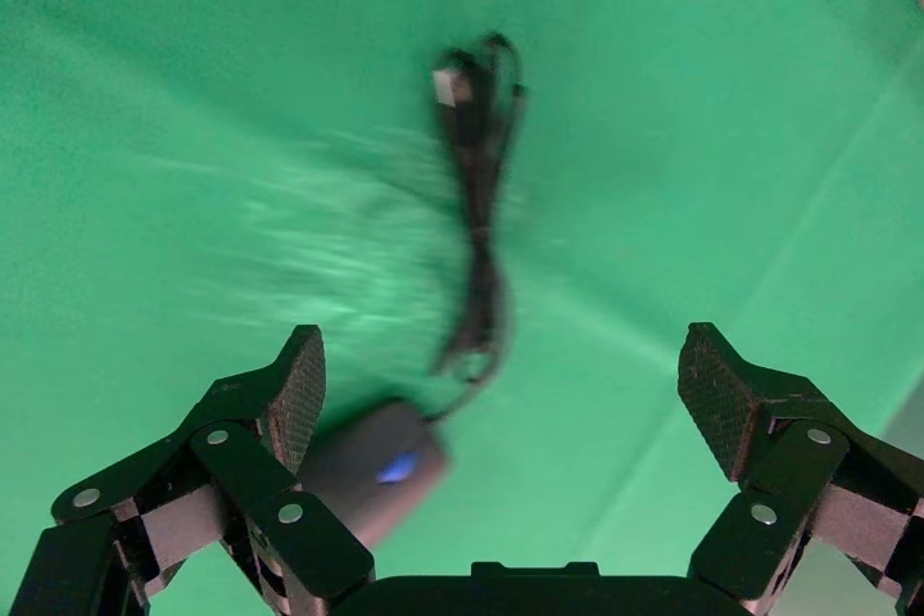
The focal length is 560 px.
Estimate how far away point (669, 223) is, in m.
0.272
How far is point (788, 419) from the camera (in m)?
0.106
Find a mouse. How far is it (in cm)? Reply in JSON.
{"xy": [372, 467], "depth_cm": 24.9}
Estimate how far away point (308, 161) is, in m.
0.223
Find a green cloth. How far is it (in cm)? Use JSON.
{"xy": [188, 182], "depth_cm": 21.4}
